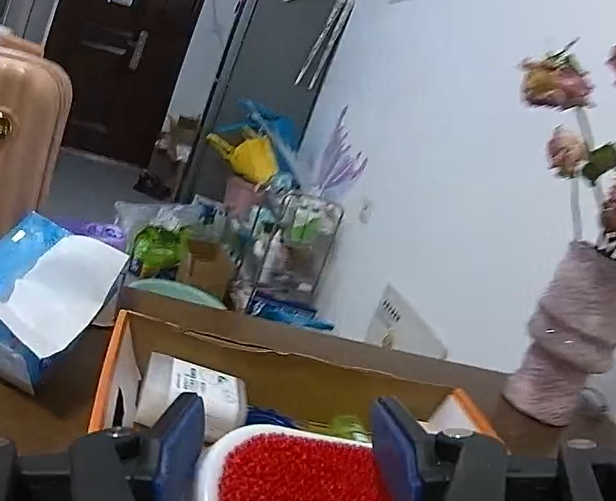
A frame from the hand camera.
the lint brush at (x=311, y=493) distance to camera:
0.13 metres
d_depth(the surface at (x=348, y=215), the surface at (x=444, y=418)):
1.69 metres
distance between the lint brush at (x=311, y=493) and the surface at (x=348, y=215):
2.10 metres
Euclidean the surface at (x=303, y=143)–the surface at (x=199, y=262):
1.01 metres
